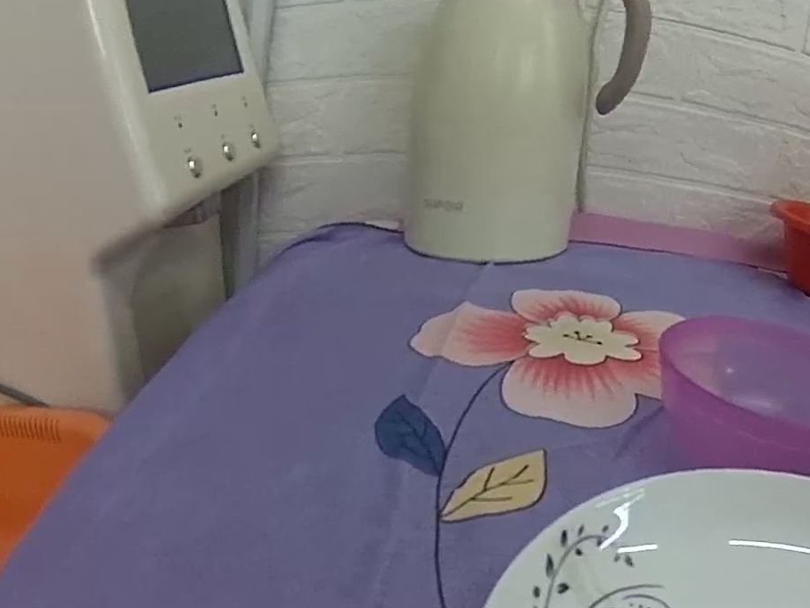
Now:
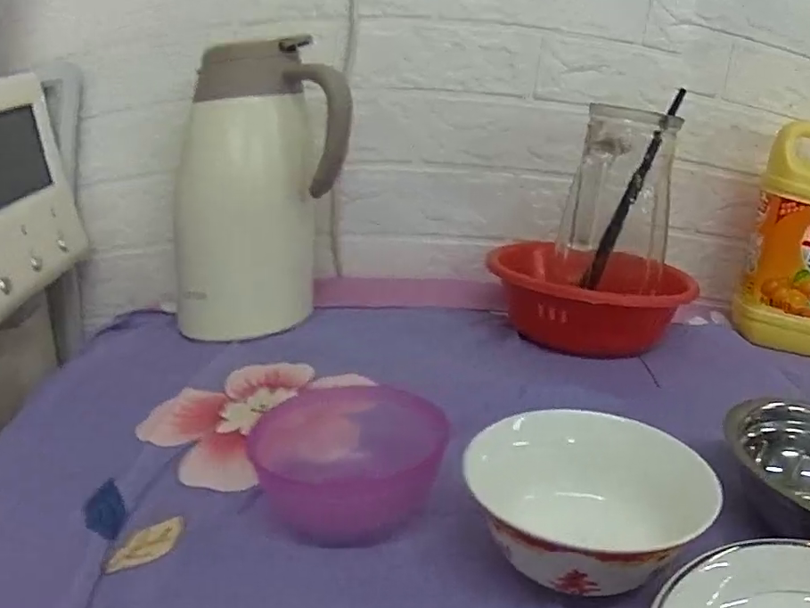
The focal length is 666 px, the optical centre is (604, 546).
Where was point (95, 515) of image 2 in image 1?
[395, 442]
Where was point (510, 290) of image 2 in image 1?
[799, 247]
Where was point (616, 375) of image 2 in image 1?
out of view
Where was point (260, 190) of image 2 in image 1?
[538, 95]
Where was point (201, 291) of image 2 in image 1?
[454, 200]
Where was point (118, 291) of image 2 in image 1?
[309, 203]
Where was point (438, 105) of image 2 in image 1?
[705, 44]
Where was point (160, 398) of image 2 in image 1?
[427, 311]
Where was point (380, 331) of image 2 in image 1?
[659, 272]
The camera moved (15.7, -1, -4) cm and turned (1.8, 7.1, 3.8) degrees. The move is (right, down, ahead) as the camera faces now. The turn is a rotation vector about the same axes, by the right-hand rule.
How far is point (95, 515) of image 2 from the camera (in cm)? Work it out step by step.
In image 1: (395, 442)
Lens distortion: too large to triangulate
Estimated depth ≈ 27.7 cm
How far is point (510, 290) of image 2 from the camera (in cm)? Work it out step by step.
In image 1: (799, 247)
Lens distortion: too large to triangulate
Estimated depth ≈ 50.9 cm
